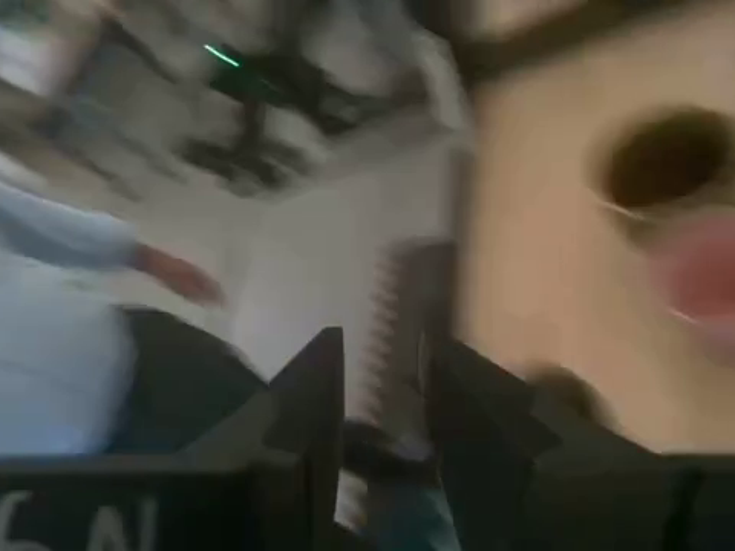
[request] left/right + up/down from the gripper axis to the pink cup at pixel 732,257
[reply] You'd move 26.8 centimeters right and 5.7 centimeters down.
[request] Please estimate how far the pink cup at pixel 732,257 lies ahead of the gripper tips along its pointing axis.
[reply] Around 24.1 centimeters forward.
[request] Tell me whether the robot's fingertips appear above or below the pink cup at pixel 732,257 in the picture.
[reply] In the picture, the robot's fingertips are below the pink cup at pixel 732,257.
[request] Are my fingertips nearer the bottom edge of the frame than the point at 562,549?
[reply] No.
